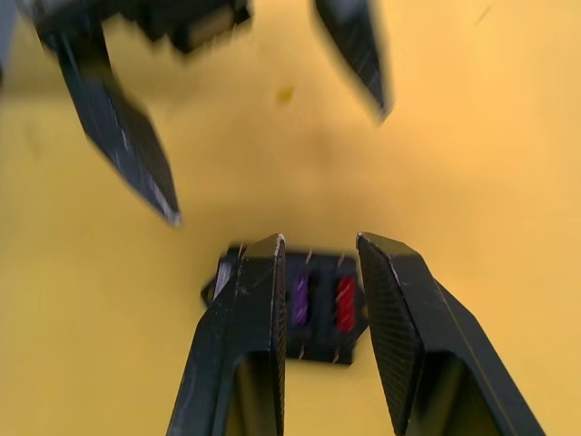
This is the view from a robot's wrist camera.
Estimate depth: the spot at pixel x=353, y=292. [centimetres] Roughly is fine. 17cm
Which of the spot at pixel x=352, y=315 or the spot at pixel x=113, y=163 is the shorter distance from the camera? the spot at pixel x=113, y=163
how far between the spot at pixel x=221, y=316 and the spot at pixel x=348, y=267
[centimetres] Roughly is fine. 12cm
how far the spot at pixel x=353, y=292 from the spot at pixel x=310, y=283
[centimetres] Roughly is fine. 2cm
